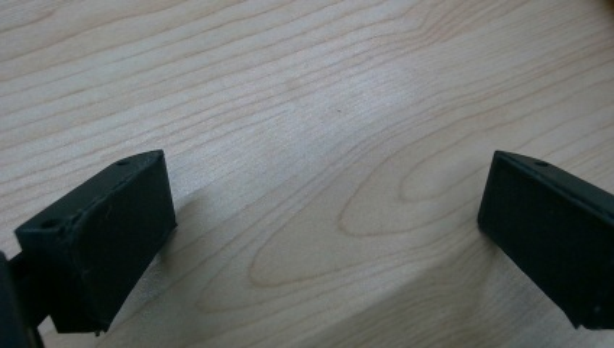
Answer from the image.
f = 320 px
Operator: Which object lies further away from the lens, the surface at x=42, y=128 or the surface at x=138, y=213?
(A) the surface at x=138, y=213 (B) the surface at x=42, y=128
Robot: B
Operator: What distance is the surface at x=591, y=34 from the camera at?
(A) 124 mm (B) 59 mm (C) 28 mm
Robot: A
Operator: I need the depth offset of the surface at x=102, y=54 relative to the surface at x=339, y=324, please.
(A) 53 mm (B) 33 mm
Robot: B
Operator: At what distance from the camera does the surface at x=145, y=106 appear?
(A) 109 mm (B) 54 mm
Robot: A
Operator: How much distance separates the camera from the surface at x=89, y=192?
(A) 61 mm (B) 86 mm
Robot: A
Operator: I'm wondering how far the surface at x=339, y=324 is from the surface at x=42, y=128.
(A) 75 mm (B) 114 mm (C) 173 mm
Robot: B
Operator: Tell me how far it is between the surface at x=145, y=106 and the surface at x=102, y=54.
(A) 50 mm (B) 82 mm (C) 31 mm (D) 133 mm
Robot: C
